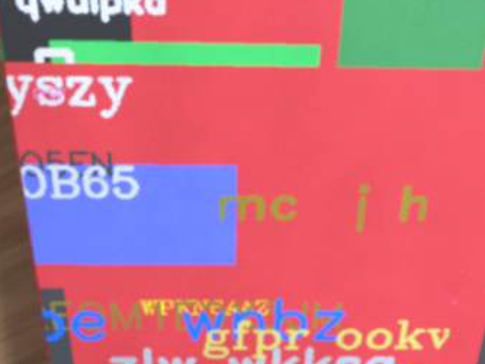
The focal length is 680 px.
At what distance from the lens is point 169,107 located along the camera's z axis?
0.16m

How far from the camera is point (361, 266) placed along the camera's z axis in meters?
0.17

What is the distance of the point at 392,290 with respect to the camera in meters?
0.18

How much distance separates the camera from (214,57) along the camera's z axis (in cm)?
15.1

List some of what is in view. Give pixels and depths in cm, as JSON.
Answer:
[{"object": "book", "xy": [291, 160], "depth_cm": 16.2}]

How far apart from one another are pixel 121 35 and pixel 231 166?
0.127 ft

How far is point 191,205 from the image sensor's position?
0.545ft

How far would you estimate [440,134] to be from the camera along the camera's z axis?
0.16 metres

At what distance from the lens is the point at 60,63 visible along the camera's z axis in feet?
0.49

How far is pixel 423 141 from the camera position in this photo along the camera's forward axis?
16.1 cm

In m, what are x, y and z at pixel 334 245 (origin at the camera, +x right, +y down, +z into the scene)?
(0.024, 0.016, 0.172)

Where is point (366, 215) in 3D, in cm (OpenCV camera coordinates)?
(3.1, 0.8, 16.9)
